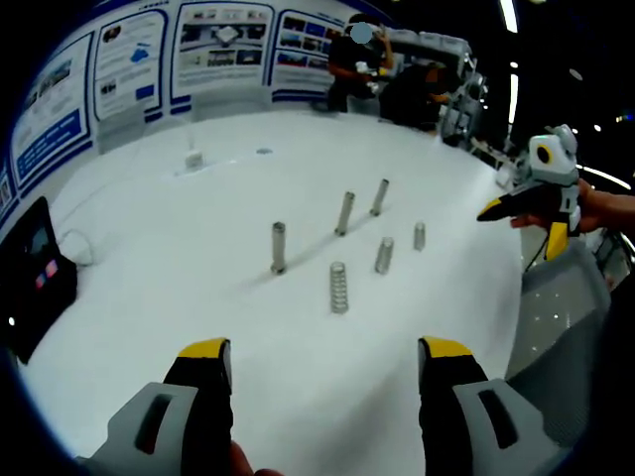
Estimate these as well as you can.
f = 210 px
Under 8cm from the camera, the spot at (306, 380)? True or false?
False

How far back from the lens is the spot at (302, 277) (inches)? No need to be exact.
8in

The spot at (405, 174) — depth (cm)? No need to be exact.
48cm

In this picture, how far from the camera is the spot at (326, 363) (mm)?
149mm

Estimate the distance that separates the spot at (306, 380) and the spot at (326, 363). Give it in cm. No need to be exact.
2cm

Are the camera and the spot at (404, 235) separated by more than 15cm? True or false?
True

